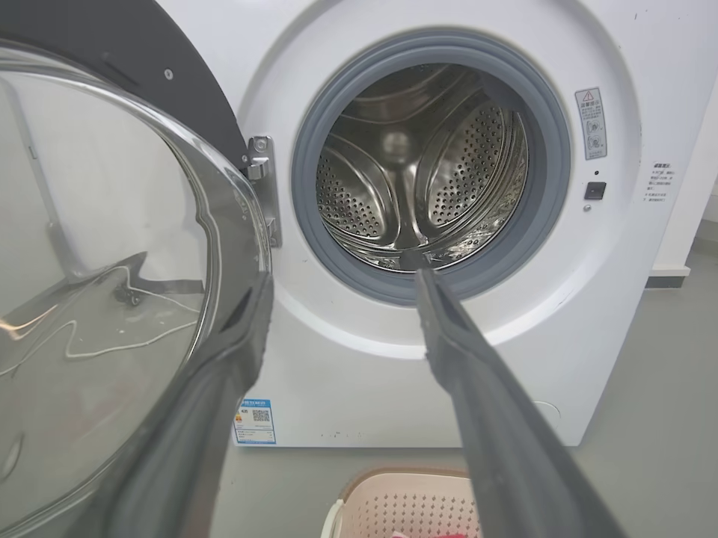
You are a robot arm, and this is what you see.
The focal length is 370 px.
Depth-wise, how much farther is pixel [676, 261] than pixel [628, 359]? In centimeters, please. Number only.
26.9

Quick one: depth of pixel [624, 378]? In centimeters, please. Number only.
83.8

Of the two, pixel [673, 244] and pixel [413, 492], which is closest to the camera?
pixel [413, 492]

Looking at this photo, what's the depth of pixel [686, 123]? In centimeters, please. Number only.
39.9

